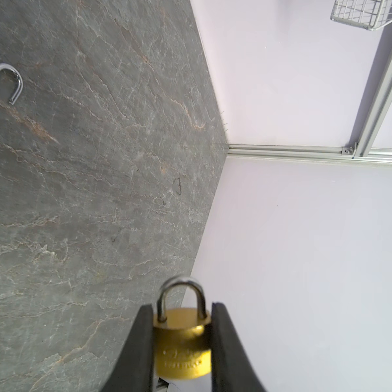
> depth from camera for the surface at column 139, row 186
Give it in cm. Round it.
That's 38 centimeters.
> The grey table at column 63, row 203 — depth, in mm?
I'd estimate 252 millimeters.
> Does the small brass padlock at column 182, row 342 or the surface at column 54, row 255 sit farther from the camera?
The more distant is the surface at column 54, row 255.
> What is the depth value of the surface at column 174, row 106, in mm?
The depth is 446 millimeters.
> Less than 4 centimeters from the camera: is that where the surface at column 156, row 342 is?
no
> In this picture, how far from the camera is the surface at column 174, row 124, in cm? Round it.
45 centimeters.
